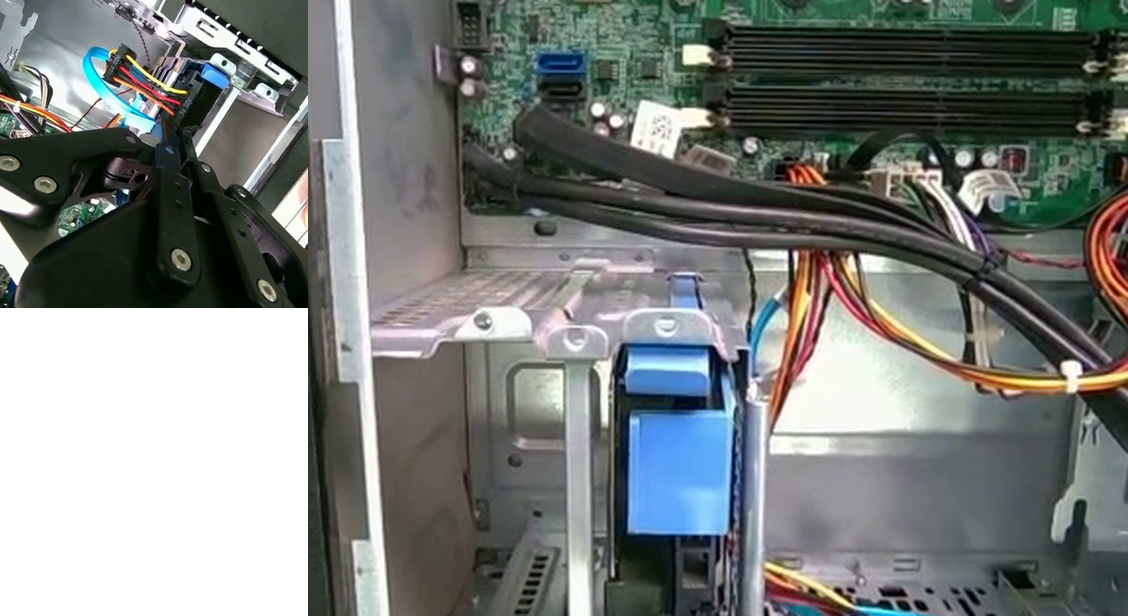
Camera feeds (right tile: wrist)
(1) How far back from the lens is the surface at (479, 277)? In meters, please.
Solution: 0.269 meters
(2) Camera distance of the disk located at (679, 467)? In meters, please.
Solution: 0.157 meters
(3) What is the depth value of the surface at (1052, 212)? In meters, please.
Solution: 0.299 meters
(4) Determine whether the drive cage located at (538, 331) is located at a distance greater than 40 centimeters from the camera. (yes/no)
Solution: no
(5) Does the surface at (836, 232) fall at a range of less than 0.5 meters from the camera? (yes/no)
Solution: yes
